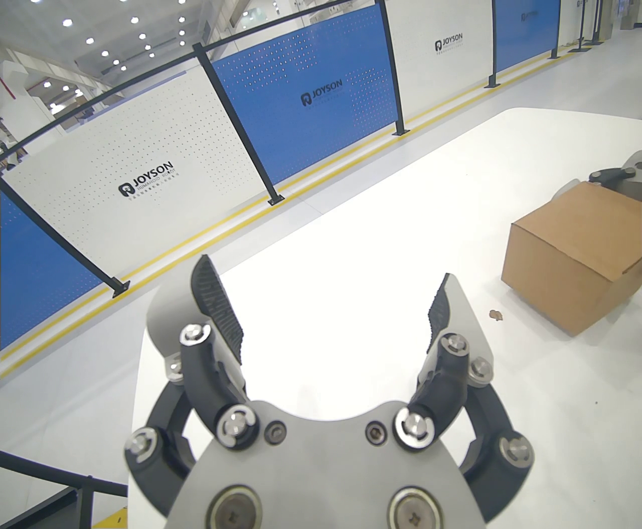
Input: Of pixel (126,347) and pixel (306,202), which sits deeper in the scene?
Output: Pixel (306,202).
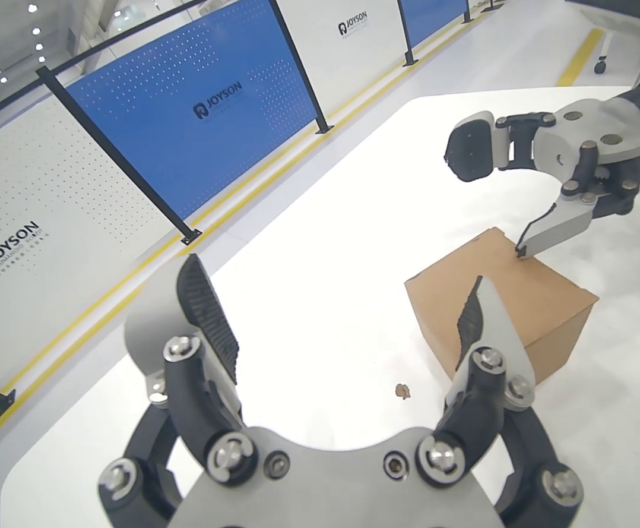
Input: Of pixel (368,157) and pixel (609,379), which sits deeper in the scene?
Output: Pixel (368,157).
